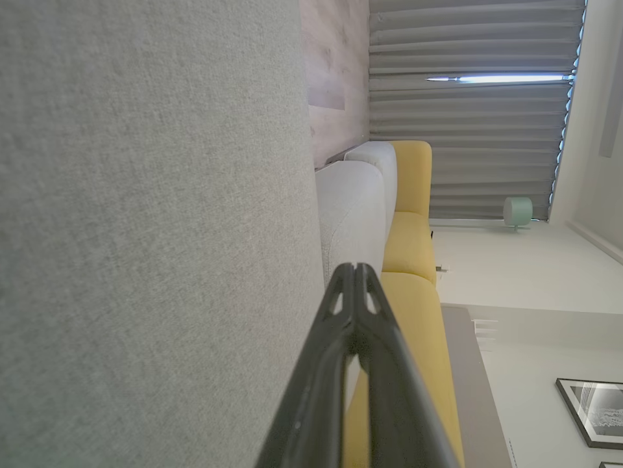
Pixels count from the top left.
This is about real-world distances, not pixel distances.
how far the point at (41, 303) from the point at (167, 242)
0.054 metres
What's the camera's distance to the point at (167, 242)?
0.153 metres
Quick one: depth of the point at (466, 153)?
3.310 metres
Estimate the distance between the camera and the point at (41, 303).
0.106 metres
